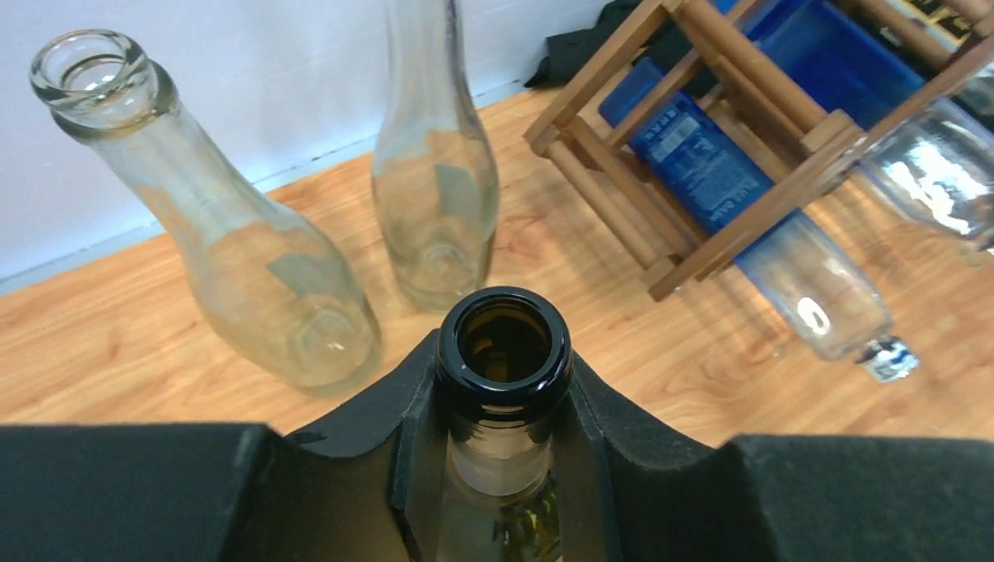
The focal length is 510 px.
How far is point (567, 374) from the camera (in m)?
0.109
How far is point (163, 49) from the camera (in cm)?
33.6
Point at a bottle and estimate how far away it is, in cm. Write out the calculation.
Pixel: (436, 187)
Edge pixels: (374, 155), (491, 155)
Size in the image = 491 - 374 = 117 px
Real size ≈ 6.5 cm
Depth = focal length · real size / size in the image = 510 · 6.5 / 117 = 28.3 cm
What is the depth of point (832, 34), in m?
0.354
